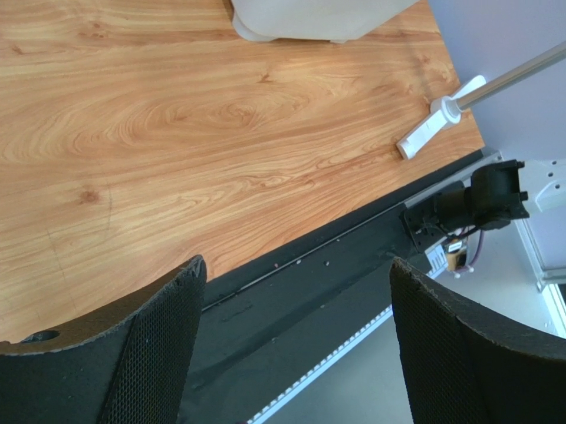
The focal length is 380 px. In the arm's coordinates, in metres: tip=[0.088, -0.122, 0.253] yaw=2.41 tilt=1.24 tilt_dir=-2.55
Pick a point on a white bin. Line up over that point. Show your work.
White bin: at (336, 21)
Going straight down, the gripper lands at: (138, 298)
Offset right in the picture ≈ 0.184 m
Offset up in the picture ≈ 0.358 m
Picture right, in the arm's axes = (cos(yaw), sin(yaw)) = (cos(2.41), sin(2.41)) = (-0.744, 0.668)
Picture up, in the arm's axes = (-sin(yaw), cos(yaw)) = (-0.668, -0.744)
Move = offset right × picture right + offset up × picture up = 0.184 × (-0.744, 0.668) + 0.358 × (-0.668, -0.744) = (-0.376, -0.143) m
Target = tip + move = (0.088, -0.122) + (-0.376, -0.143) = (-0.288, -0.265) m
Length of the move = √((-0.376)² + (-0.143)²) = 0.402 m
Already lined up (within 0.02 m)? 0.402 ≥ 0.02, so no
